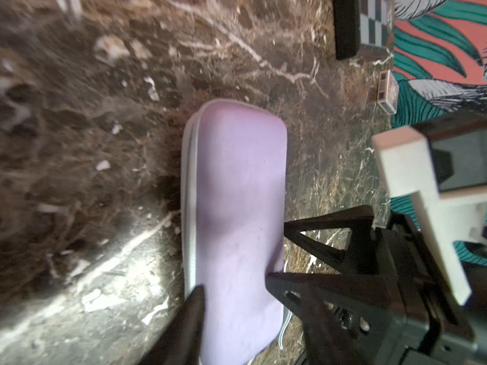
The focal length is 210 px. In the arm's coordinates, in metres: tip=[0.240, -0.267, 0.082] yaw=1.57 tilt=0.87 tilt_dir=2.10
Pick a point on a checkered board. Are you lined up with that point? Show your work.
Checkered board: at (373, 15)
Going straight down, the gripper lands at: (208, 267)
Offset right in the picture ≈ 0.298 m
Offset up in the picture ≈ 0.261 m
Picture right, in the arm's axes = (cos(yaw), sin(yaw)) = (cos(1.57), sin(1.57)) = (0.001, 1.000)
Picture up, in the arm's axes = (-sin(yaw), cos(yaw)) = (-1.000, 0.001)
Move = offset right × picture right + offset up × picture up = 0.298 × (0.001, 1.000) + 0.261 × (-1.000, 0.001) = (-0.261, 0.298) m
New position = tip + move = (0.240, -0.267) + (-0.261, 0.298) = (-0.021, 0.031) m
Distance to move = √((-0.261)² + 0.298²) = 0.396 m
Lined up (within 0.02 m)? 0.396 ≥ 0.02, so no
